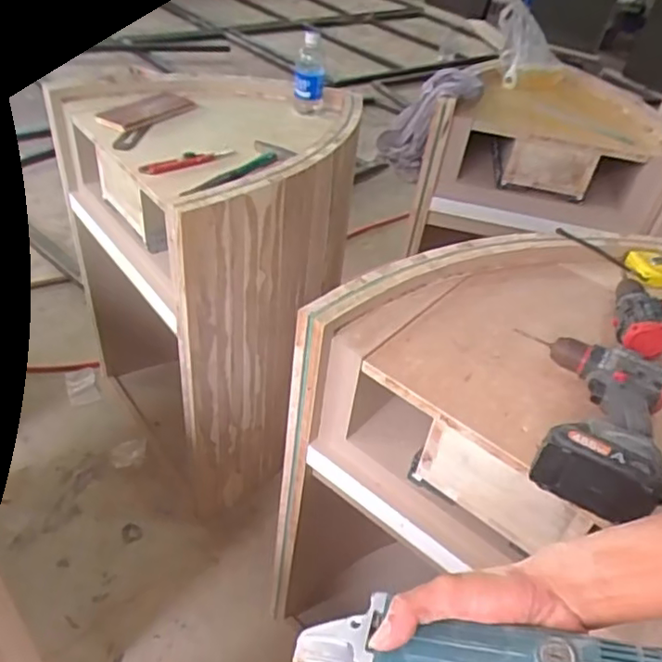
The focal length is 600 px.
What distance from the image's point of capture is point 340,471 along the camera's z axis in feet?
2.930

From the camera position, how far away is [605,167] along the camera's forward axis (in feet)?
5.183

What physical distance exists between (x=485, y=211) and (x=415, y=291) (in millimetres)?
952

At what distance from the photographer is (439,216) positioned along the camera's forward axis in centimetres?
182.2

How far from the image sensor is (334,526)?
1457 mm

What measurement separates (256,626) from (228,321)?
2.375 feet

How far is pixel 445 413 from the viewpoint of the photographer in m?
0.714

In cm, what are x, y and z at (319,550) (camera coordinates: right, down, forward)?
(-2.8, 53.4, 146.2)

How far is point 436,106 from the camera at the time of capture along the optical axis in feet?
5.464

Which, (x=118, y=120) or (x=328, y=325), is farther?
(x=118, y=120)

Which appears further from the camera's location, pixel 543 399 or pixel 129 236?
pixel 129 236

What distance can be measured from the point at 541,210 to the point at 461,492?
3.811 feet

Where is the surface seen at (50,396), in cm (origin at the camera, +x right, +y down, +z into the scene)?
(-91.8, 21.4, 196.3)

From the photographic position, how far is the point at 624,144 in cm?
159.4

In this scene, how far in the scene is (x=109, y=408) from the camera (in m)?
1.910

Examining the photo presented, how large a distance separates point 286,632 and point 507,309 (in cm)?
93.4

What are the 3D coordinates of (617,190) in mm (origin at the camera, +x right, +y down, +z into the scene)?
(767, -377, 1610)

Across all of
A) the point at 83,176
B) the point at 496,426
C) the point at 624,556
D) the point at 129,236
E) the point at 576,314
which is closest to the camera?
the point at 624,556

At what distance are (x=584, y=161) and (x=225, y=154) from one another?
93.0 cm

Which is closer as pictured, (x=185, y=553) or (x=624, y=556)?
(x=624, y=556)

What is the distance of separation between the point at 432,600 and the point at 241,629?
112.7 centimetres

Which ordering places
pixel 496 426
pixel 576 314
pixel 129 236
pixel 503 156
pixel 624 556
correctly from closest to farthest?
pixel 624 556, pixel 496 426, pixel 576 314, pixel 129 236, pixel 503 156

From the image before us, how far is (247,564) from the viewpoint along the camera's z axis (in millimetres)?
1514
